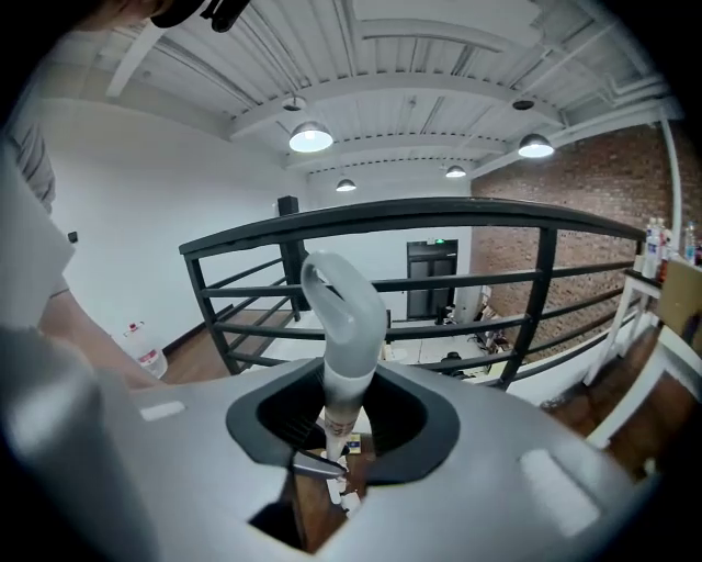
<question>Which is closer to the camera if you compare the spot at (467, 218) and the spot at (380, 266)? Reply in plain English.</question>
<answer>Of the spot at (467, 218) and the spot at (380, 266), the lower depth value goes to the spot at (467, 218).</answer>
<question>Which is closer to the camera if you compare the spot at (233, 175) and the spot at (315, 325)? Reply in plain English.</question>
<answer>Of the spot at (233, 175) and the spot at (315, 325), the lower depth value goes to the spot at (315, 325).</answer>
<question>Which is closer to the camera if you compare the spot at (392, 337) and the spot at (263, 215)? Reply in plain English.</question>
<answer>Of the spot at (392, 337) and the spot at (263, 215), the lower depth value goes to the spot at (392, 337).</answer>
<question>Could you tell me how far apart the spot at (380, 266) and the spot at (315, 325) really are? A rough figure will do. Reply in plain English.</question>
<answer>The estimated distance from the spot at (315, 325) to the spot at (380, 266) is 4.5 m.</answer>
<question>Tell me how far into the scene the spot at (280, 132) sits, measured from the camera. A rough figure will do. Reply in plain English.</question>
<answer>The camera is separated from the spot at (280, 132) by 2.6 m.</answer>
